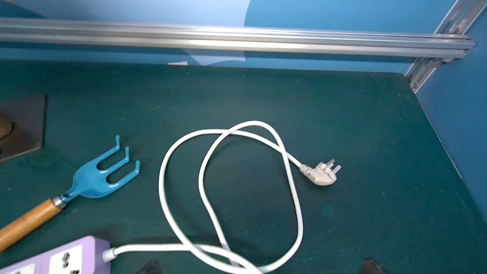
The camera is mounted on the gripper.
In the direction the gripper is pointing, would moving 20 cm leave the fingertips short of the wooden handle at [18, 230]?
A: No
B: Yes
A
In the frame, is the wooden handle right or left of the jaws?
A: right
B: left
B
